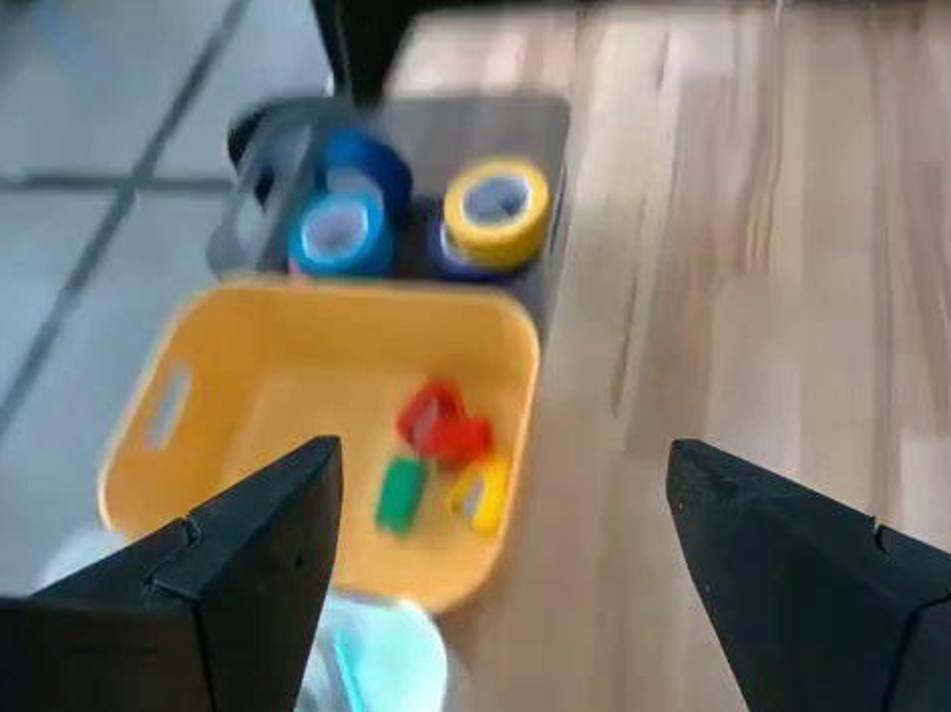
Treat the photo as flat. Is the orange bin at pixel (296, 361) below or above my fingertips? In the photo, the orange bin at pixel (296, 361) is above the fingertips.
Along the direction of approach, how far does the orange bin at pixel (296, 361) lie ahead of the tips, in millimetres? The orange bin at pixel (296, 361) is 283mm ahead.
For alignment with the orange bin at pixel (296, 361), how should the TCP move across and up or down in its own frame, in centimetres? Move 10.6cm left and 7.8cm down.
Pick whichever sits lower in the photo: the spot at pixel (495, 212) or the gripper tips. In the photo, the gripper tips appear lower than the spot at pixel (495, 212).
